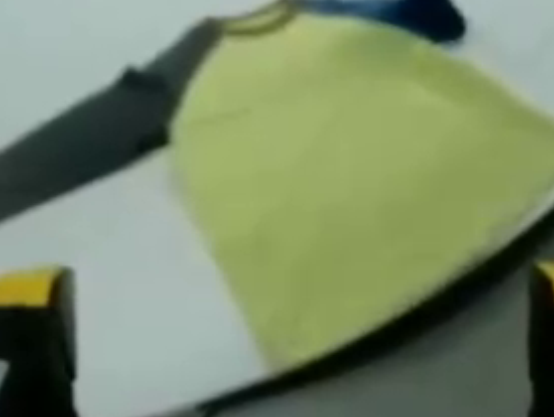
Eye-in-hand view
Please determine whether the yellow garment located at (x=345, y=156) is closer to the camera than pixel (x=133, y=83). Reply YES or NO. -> YES
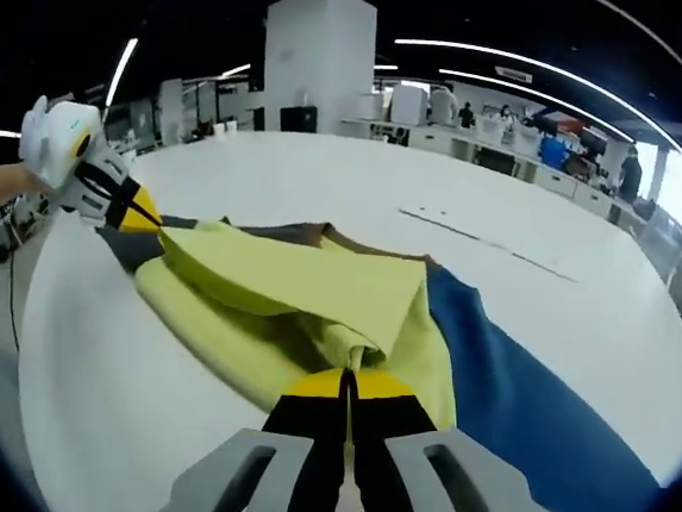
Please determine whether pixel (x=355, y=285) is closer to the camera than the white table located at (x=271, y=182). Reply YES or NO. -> YES
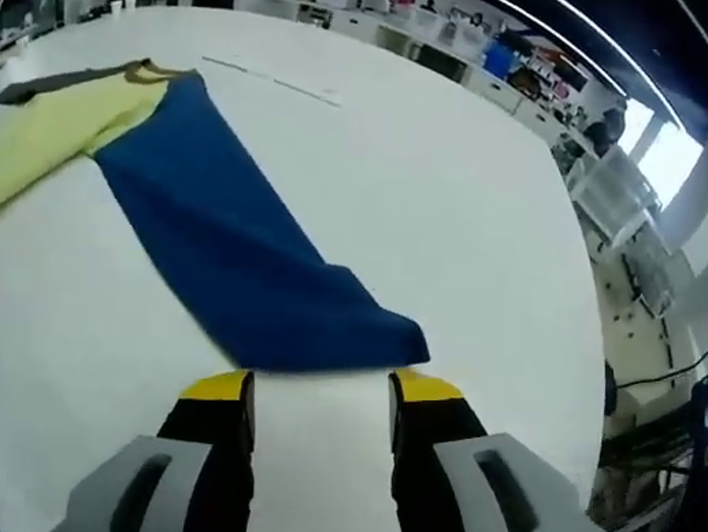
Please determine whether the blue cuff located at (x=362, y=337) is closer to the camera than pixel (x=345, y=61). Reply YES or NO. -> YES
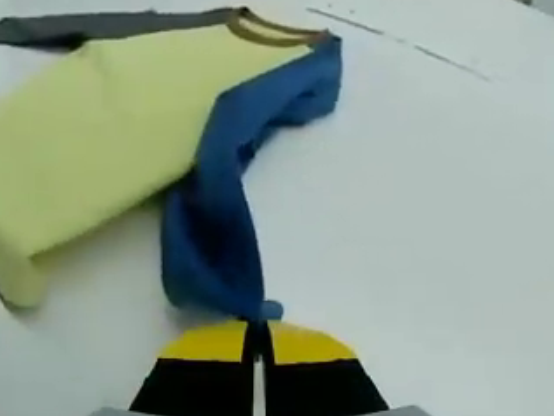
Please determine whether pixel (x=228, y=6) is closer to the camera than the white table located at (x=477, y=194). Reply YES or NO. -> NO
